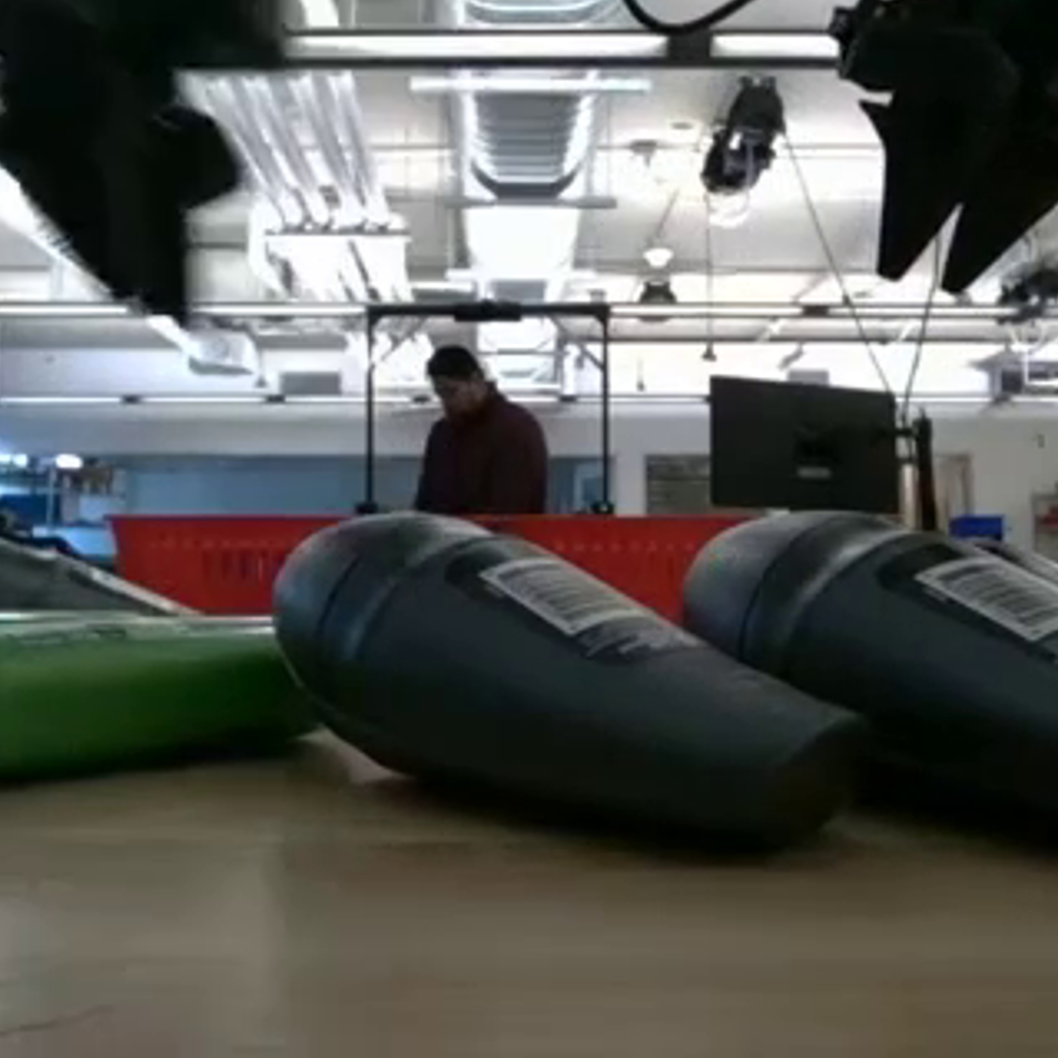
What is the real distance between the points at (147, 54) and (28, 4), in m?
0.06
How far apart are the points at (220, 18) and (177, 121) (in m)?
0.08
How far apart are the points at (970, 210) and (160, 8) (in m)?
0.40
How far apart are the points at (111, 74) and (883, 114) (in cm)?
31.4
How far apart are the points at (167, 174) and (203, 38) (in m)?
0.06
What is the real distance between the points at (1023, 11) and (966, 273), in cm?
12.9
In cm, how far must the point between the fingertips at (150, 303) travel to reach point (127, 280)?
2.9
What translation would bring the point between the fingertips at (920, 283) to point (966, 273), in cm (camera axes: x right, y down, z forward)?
3.2, -0.9, 2.1
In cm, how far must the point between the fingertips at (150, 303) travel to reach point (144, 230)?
4.9
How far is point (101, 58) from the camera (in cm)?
35.8
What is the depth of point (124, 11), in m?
0.39
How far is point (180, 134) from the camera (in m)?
0.47
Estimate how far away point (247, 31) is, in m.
0.41
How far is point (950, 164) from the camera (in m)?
0.46
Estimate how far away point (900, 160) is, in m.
0.48
